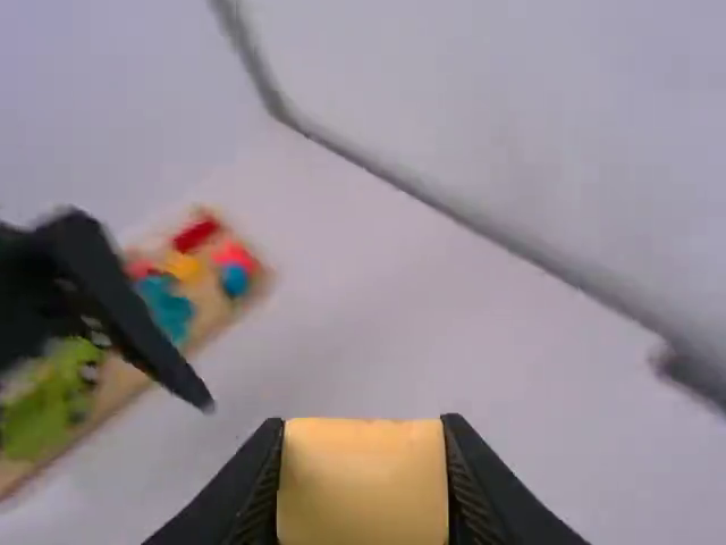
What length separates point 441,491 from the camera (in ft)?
0.265

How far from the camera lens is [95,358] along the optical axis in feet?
1.666

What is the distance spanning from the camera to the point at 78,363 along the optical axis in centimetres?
48.9

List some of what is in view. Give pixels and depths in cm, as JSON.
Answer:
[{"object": "block", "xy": [363, 489], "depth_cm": 8.1}]

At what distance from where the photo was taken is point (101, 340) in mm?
185

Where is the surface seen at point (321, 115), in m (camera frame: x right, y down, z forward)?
(-0.065, -0.248, 0.678)

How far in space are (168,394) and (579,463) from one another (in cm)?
37.4

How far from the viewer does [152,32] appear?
0.664 metres

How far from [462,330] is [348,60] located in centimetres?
33.7

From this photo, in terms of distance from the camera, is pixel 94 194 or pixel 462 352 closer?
pixel 462 352

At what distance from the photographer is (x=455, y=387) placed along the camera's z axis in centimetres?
35.2

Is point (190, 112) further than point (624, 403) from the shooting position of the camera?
Yes

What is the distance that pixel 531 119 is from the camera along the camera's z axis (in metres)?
0.338

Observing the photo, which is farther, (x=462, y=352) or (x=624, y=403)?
(x=462, y=352)

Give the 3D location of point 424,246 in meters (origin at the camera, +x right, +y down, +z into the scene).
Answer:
(0.063, -0.032, 0.463)

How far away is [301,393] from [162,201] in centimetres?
48.7

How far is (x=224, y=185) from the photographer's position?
0.693 meters

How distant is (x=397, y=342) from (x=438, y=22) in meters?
0.269
